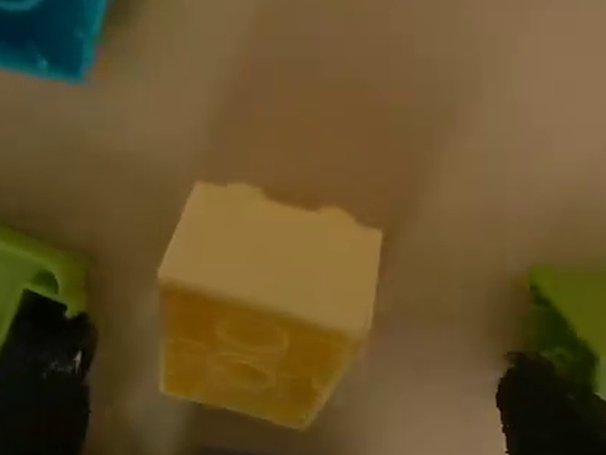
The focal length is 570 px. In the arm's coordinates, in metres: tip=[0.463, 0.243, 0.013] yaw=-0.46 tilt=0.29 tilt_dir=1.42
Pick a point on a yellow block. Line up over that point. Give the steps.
Yellow block: at (267, 296)
Going straight down, the gripper lands at: (289, 382)
Error right in the image ≈ -0.003 m
Error up in the image ≈ 0.017 m
Image right, in the arm's axes = (cos(yaw), sin(yaw)) = (cos(-0.46), sin(-0.46)) = (0.896, -0.444)
Image up, in the arm's axes = (-sin(yaw), cos(yaw)) = (0.444, 0.896)
Move = error right × image right + error up × image up = -0.003 × (0.896, -0.444) + 0.017 × (0.444, 0.896) = (0.005, 0.017) m
Target = tip + move = (0.463, 0.243) + (0.005, 0.017) = (0.468, 0.260) m
Length of the move = √(0.005² + 0.017²) = 0.018 m
Lined up already (within 0.02 m)? 0.018 < 0.02, so yes
